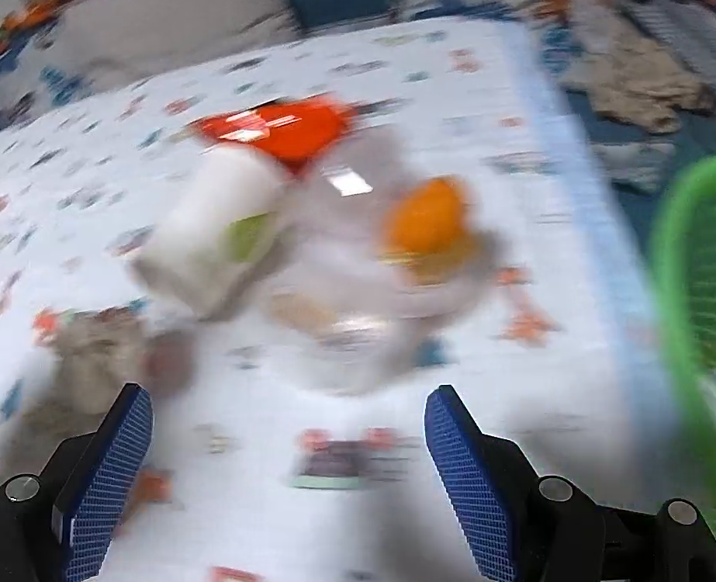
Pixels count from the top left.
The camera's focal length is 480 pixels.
<question>Tell which is farther away: pixel [164, 90] or pixel [157, 410].
A) pixel [164, 90] B) pixel [157, 410]</question>
<answer>A)</answer>
<question>what's the real distance pixel [343, 275] to pixel [418, 514]
A) 50.9 centimetres B) 11.4 centimetres C) 18.8 centimetres D) 30.9 centimetres</question>
<answer>B)</answer>
<question>Find the distance between pixel [351, 382] and the camera.
A) 14.8 centimetres B) 33.0 centimetres C) 22.1 centimetres D) 9.9 centimetres</question>
<answer>C)</answer>
<question>Which is at a greater distance from the camera, pixel [195, 12] or pixel [403, 461]?
A) pixel [403, 461] B) pixel [195, 12]</question>
<answer>B)</answer>
